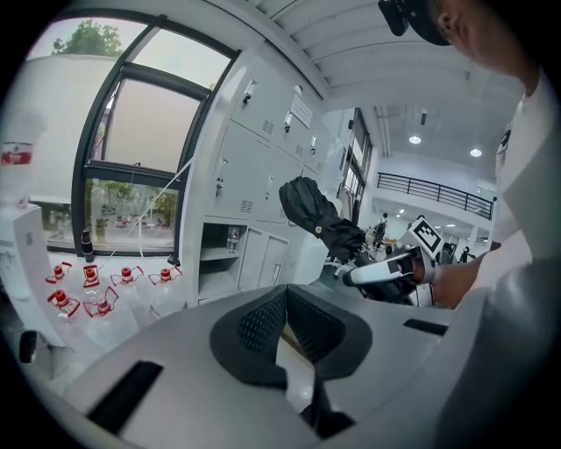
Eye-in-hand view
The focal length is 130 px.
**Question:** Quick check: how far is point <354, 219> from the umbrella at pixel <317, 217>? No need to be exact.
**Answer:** 115in

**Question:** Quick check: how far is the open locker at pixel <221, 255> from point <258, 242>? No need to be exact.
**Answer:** 10in

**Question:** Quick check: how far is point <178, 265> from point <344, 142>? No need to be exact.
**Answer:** 123in

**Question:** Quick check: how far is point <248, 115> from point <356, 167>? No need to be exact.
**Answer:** 167in

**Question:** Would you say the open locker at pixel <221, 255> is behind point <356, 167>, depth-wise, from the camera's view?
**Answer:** no

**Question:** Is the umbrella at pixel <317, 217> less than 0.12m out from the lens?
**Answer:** no

